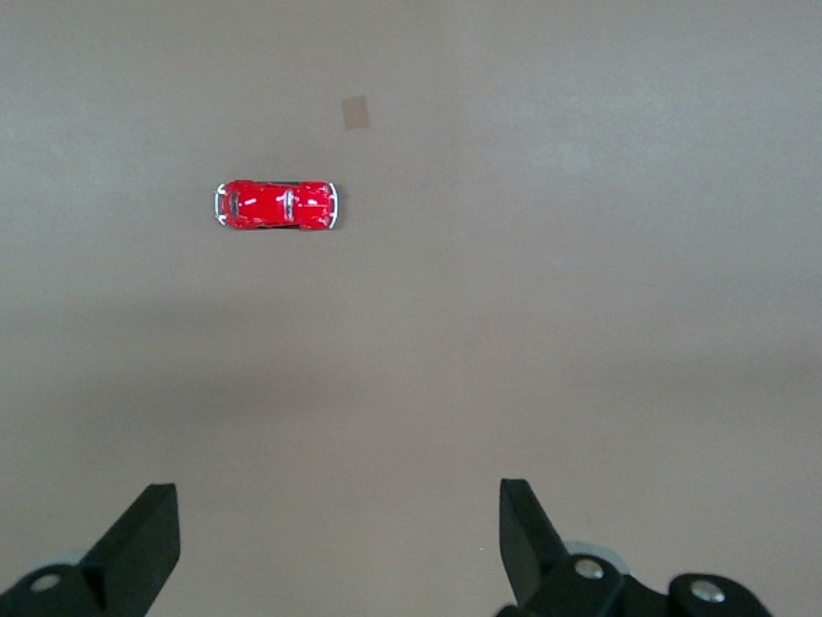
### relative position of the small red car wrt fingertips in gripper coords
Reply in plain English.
That's 5.7 cm to the left, 10.6 cm up and 35.5 cm forward.

